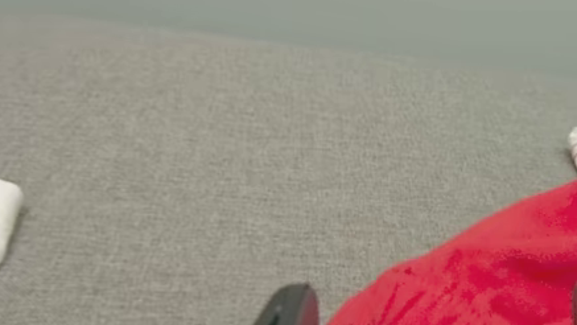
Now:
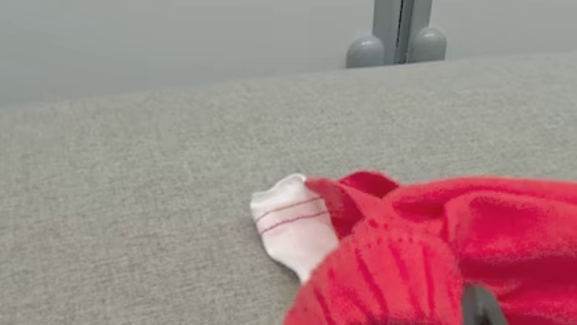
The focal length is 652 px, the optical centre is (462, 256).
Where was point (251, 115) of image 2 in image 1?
[556, 89]
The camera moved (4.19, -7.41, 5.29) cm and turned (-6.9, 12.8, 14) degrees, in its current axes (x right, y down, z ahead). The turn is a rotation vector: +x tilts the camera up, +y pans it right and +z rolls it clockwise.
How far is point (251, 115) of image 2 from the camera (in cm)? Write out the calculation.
In image 1: (556, 89)
Lens distortion: small
Corrected for the turn = (556, 89) rotated by (6.9, -12.8, -14) degrees = (357, 2)
Parallax in y = 2 - 115 = -113 px
Pixels from centre = 2 - 256 = -254 px
Depth = (focal length · move down - pixels from centre · move ahead) / parallax = (652 · (-7.41) - (-254) · 5.29) / (-113) = (-4831.32 - (-1343.66)) / (-113) = -3487.66 / (-113) = 30.9 cm
